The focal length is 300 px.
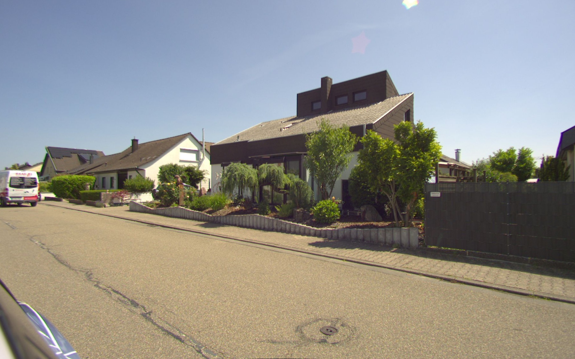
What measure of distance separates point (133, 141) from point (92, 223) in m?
27.0

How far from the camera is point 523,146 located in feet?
62.1

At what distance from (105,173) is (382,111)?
3156cm

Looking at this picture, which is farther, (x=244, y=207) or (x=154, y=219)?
(x=154, y=219)

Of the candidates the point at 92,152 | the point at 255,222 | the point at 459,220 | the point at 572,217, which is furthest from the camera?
the point at 92,152

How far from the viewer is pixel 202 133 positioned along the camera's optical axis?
1270 inches

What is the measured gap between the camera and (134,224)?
40.9ft

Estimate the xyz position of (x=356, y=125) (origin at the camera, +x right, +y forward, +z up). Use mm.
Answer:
(3309, 13510, 2349)

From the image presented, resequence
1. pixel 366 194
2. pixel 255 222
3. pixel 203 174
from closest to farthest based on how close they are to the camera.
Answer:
pixel 366 194 → pixel 255 222 → pixel 203 174

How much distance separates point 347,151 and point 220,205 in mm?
6121

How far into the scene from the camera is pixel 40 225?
37.4 ft

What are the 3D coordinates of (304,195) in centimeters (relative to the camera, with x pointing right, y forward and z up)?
(92, 1273, -72)

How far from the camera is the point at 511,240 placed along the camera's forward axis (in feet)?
19.0

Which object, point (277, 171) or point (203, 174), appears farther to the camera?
point (203, 174)

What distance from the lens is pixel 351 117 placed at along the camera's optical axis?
52.3 ft

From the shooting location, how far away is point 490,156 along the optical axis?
1936 centimetres

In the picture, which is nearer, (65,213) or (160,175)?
(65,213)

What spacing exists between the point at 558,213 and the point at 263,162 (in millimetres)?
10778

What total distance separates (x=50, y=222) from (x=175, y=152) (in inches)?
721

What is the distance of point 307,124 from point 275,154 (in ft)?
9.82

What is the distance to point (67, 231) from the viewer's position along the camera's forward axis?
9.96 m

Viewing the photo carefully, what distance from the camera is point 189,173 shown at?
26.2m

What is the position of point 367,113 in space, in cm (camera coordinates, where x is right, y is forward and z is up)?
(437, 1539, 324)
